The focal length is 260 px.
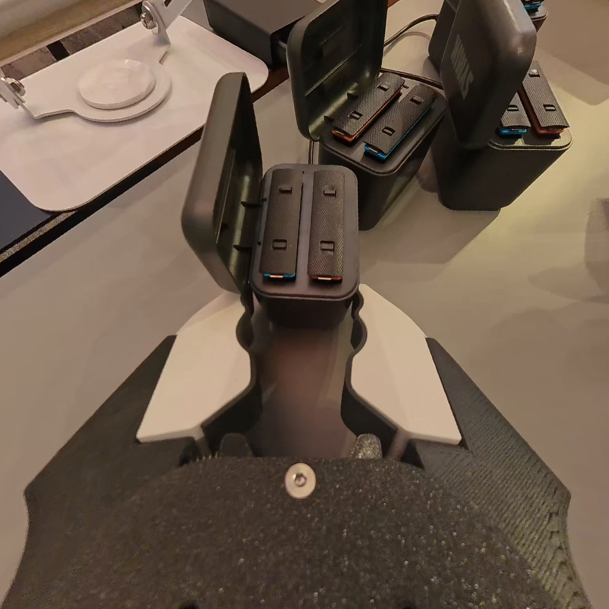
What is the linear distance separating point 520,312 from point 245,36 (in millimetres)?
330

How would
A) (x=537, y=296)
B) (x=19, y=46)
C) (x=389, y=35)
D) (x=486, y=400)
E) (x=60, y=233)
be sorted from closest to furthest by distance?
(x=486, y=400) → (x=19, y=46) → (x=537, y=296) → (x=60, y=233) → (x=389, y=35)

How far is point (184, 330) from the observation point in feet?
0.300

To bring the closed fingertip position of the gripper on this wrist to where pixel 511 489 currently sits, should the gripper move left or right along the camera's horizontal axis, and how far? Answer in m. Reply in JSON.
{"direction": "right", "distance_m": 0.043}

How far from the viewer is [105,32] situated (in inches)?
10.27

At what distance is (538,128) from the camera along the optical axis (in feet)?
0.445

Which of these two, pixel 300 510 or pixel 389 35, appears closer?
pixel 300 510

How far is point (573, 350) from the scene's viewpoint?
0.478 feet

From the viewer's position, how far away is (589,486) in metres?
0.122

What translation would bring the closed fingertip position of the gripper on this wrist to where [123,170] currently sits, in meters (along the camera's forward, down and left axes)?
(0.048, -0.092, 0.135)

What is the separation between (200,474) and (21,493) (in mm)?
149

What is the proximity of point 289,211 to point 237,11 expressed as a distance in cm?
25.5

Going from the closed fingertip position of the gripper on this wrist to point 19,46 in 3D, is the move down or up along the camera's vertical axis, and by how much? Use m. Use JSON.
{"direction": "up", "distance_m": 0.093}

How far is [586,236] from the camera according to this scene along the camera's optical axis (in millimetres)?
172

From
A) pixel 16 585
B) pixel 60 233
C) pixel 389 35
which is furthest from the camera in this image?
pixel 389 35

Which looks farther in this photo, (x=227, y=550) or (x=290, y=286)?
(x=290, y=286)

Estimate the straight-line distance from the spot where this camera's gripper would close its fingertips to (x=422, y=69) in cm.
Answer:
25.6

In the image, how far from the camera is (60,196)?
183 millimetres

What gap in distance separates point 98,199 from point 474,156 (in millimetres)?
254

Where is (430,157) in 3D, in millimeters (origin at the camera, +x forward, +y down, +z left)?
(199, -114, -98)

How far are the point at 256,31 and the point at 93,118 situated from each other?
15.9 cm

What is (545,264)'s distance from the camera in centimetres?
16.5

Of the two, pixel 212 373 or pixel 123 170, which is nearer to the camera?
pixel 212 373

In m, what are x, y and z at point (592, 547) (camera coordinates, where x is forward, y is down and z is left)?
(0.114, 0.108, -0.129)

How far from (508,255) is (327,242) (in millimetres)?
137

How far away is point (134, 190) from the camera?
0.190 meters

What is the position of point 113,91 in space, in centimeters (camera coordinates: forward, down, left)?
(21.1, -17.5, 15.8)
